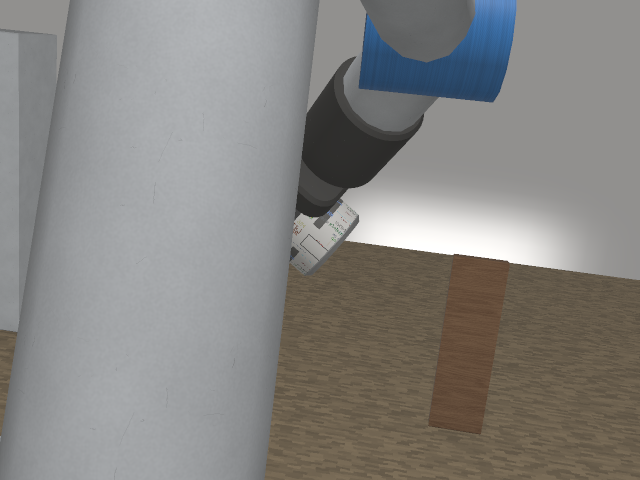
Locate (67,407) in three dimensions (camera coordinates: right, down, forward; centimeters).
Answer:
(-5.1, 3.4, 15.4)

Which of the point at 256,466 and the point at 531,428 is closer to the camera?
the point at 256,466

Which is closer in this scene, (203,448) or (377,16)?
(203,448)

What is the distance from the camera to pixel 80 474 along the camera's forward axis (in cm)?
15.2

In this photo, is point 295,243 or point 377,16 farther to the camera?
point 295,243

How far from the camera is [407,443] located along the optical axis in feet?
7.80

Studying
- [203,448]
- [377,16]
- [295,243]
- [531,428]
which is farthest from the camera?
[531,428]

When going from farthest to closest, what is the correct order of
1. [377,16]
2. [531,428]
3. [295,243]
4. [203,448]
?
[531,428]
[295,243]
[377,16]
[203,448]

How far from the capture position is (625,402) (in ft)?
9.28

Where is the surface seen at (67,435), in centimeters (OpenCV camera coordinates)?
(-5.1, 3.9, 15.3)

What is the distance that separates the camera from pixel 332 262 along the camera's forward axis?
4214mm

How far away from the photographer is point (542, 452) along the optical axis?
2408 mm

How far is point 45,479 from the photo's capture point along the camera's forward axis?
15.4 centimetres

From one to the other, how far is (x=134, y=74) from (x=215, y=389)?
0.07 meters

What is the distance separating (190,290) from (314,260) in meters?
0.50

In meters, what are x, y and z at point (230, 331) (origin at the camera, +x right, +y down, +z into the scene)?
(-0.019, 0.020, 0.163)

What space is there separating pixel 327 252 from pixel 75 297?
0.50 metres

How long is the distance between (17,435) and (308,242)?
0.50 metres

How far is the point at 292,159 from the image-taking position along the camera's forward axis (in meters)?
0.18

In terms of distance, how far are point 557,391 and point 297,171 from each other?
2884mm

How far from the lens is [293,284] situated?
3777 millimetres

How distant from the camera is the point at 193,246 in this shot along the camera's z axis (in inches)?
6.29

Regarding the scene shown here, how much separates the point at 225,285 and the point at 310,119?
0.42 m
